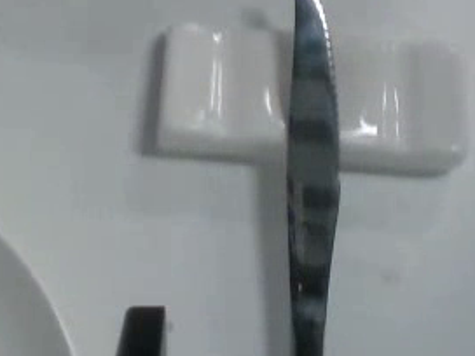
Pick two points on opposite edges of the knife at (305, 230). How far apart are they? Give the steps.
Physical size ≈ 1.4 cm
Edge pixels: (289, 230), (334, 230)
Size in the image = 334 - 289 = 45 px
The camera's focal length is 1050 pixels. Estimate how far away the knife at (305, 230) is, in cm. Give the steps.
Depth = focal length * physical size / size in the image = 1050 * 1.4 / 45 = 32.7 cm
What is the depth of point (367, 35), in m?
0.361
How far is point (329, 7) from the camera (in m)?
0.363
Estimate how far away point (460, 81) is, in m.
0.346
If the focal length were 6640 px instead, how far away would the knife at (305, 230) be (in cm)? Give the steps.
Depth = focal length * physical size / size in the image = 6640 * 1.4 / 45 = 206.6 cm
